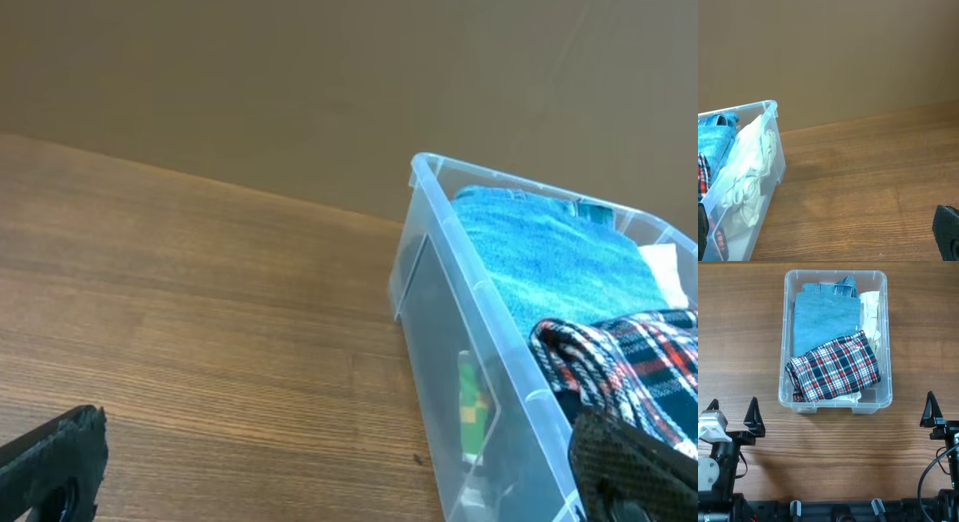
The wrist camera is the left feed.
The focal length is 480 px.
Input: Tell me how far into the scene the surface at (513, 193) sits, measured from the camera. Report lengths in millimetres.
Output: That's 425 millimetres.
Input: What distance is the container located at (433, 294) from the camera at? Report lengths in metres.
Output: 0.360 metres, roughly.
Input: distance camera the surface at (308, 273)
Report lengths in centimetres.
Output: It's 47.0 centimetres away.
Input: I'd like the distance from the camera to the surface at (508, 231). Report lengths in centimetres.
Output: I'd say 37.7 centimetres.
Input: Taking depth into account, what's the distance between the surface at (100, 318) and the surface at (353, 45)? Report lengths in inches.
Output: The distance is about 14.5 inches.
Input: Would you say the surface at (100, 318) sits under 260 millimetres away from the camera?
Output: Nope
